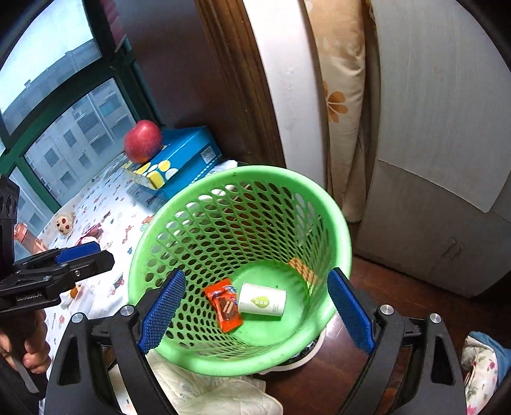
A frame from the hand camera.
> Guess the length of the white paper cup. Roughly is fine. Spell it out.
eighty-five millimetres
